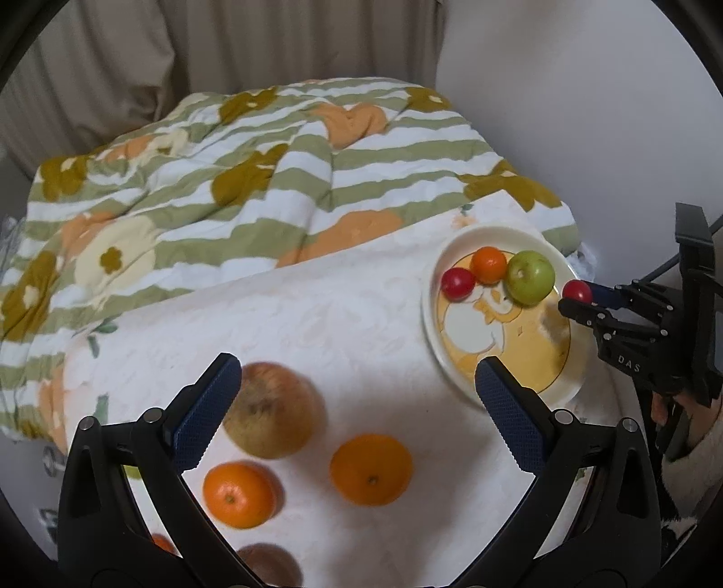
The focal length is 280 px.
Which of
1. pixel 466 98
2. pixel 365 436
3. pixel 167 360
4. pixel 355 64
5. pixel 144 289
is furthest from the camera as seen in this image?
pixel 355 64

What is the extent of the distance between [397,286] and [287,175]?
1.216 feet

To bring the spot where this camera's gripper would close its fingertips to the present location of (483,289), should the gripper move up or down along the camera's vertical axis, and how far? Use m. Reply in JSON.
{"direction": "up", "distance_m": 0.022}

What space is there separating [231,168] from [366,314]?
54.2 centimetres

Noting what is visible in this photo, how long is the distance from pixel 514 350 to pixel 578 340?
0.274ft

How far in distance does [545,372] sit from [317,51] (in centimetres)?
130.0

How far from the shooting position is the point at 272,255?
1.431 feet

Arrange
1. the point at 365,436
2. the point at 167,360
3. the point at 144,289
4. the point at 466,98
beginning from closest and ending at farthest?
the point at 365,436 → the point at 167,360 → the point at 144,289 → the point at 466,98

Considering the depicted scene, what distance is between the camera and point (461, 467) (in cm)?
18.4

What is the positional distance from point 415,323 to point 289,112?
0.800 meters

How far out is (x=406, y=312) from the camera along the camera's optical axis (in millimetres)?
255

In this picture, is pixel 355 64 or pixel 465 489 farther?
pixel 355 64

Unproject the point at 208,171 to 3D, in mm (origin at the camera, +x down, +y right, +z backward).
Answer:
(-261, -373, -577)

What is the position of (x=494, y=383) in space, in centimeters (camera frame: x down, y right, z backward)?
(4.0, 5.0, -9.0)

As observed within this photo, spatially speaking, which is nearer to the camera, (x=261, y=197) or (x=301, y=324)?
(x=301, y=324)

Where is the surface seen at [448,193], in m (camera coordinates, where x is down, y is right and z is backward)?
(-0.167, 0.176, -0.516)

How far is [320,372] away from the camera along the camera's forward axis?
0.740ft

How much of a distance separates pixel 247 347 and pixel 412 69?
139.6 cm

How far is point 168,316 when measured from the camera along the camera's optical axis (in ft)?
0.793

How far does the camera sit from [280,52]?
846 mm

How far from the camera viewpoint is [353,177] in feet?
2.051

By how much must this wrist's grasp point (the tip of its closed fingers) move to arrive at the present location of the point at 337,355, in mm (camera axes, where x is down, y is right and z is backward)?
(32, -19, -103)

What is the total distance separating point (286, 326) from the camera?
0.802 feet

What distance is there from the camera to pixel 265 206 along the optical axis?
46.1cm

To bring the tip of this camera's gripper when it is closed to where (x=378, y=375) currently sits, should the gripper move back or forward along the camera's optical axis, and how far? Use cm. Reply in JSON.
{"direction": "forward", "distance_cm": 9.5}

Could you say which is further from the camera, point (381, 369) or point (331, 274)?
point (331, 274)

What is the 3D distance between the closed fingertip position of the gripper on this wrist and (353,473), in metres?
0.094
